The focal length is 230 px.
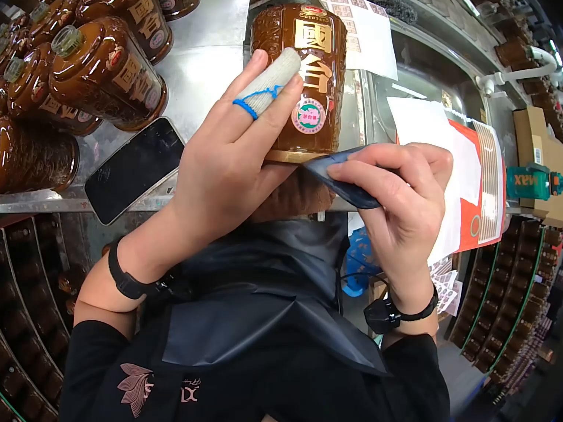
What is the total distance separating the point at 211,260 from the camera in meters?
0.314

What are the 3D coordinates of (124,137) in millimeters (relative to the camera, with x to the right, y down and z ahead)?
(-210, -102, 241)

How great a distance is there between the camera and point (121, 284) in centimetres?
19.6

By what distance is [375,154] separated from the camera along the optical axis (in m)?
0.148

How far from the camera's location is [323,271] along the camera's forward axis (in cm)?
37.1

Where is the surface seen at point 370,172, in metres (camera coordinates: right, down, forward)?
(0.058, -0.025, 0.138)

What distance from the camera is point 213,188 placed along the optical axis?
14.7 cm

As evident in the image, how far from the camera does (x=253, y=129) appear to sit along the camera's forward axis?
0.468ft

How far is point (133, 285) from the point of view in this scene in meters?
0.199

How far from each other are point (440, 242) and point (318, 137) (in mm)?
341

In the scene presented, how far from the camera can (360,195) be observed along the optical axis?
0.148 meters

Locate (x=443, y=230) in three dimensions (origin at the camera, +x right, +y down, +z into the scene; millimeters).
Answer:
(311, 36, 355)

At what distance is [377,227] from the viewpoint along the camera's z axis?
0.548ft

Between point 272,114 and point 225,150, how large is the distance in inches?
1.61
